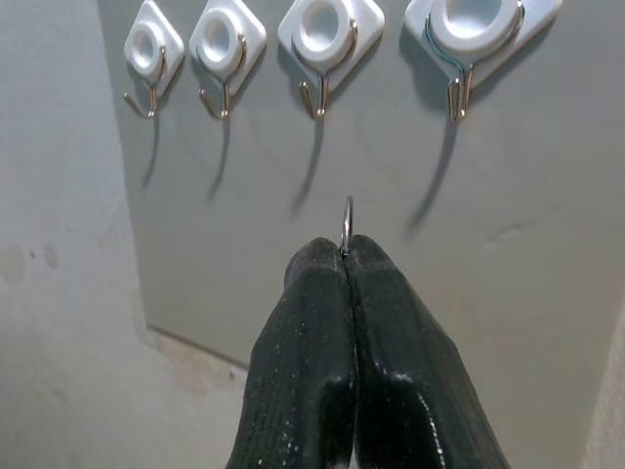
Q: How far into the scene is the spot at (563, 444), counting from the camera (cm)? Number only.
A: 15.1
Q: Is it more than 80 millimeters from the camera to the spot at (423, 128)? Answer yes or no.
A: Yes
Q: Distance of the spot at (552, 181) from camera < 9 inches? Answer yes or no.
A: Yes
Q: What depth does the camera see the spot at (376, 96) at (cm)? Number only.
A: 15.8
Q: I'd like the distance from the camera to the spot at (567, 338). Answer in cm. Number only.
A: 14.0
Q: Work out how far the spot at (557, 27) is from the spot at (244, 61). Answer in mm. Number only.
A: 128
